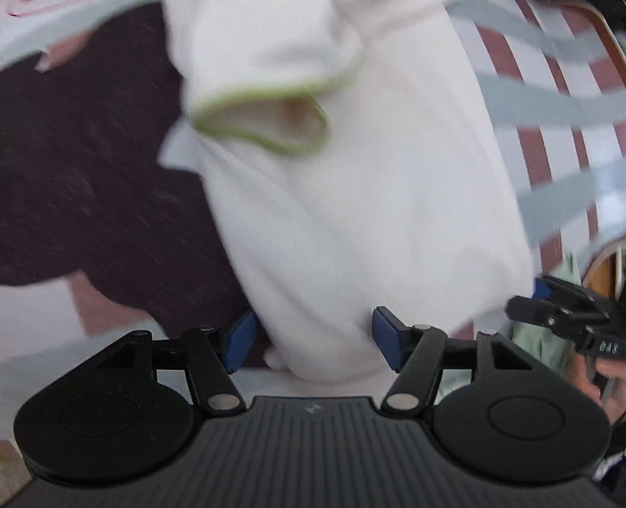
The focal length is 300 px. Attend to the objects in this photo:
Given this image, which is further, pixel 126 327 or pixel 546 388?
pixel 126 327

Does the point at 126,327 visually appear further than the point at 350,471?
Yes

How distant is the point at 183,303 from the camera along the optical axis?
18.3 cm

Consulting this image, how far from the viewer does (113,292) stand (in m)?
0.17

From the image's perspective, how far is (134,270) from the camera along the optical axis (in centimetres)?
17.2

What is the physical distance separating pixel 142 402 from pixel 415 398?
0.07m

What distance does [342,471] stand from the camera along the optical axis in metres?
0.05

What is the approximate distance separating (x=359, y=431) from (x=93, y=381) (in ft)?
0.23

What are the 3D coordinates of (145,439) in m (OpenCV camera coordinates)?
(-0.035, 0.039, 0.049)

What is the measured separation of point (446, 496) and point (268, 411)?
0.04 meters

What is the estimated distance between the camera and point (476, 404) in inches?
2.37

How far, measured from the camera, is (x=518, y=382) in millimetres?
65

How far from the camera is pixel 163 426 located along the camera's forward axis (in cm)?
5.4

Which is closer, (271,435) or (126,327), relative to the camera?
(271,435)

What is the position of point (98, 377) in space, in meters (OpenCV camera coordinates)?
(-0.060, 0.035, 0.065)

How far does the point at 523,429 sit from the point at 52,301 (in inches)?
9.92

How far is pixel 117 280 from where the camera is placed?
16.9cm

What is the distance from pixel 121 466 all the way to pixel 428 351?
0.293ft

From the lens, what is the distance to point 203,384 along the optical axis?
73 mm

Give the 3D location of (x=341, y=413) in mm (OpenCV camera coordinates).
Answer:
(7, 37, 64)

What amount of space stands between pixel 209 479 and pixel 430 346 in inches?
3.00
